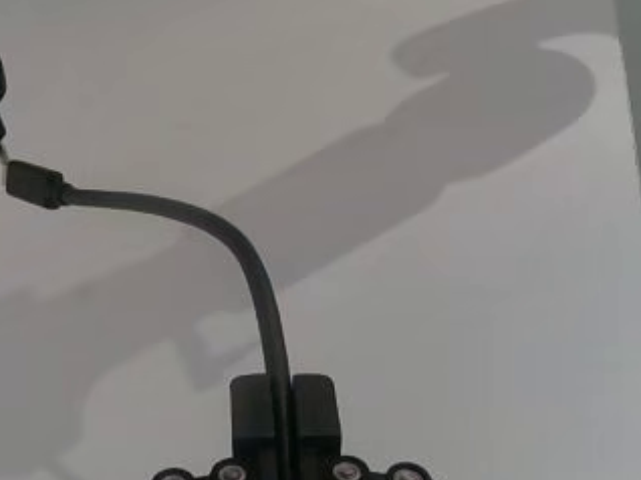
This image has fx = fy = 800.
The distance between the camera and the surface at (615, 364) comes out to 31 centimeters.
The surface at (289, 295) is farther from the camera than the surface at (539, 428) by 7 centimeters.
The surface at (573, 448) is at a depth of 29 centimeters.
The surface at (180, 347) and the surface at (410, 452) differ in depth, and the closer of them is the surface at (410, 452).
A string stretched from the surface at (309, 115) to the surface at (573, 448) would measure 25 centimeters.
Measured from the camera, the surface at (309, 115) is 46 centimeters away.
